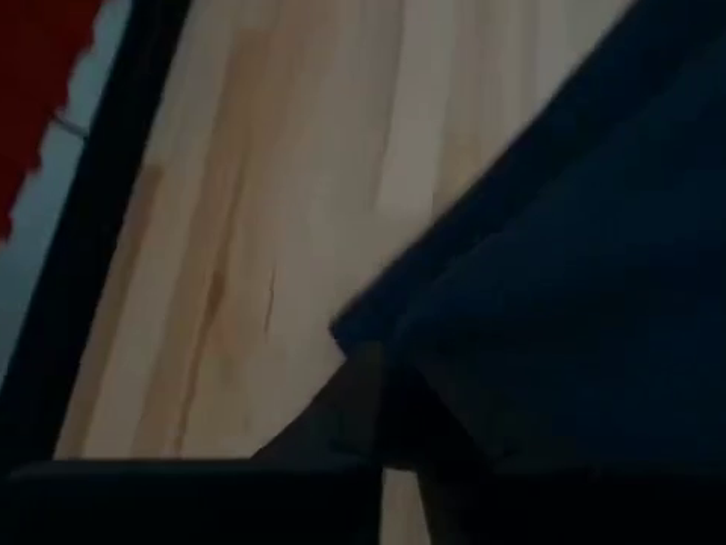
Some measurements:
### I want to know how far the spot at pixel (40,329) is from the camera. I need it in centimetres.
The spot at pixel (40,329) sits about 23.5cm away.

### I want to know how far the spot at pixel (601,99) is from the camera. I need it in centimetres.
The spot at pixel (601,99) sits about 18.1cm away.

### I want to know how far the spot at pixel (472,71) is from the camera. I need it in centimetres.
The spot at pixel (472,71) sits about 20.8cm away.

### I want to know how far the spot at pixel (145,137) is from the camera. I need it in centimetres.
The spot at pixel (145,137) sits about 26.7cm away.

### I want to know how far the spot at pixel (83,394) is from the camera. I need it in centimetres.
The spot at pixel (83,394) sits about 22.6cm away.

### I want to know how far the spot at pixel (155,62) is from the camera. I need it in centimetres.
The spot at pixel (155,62) sits about 28.1cm away.

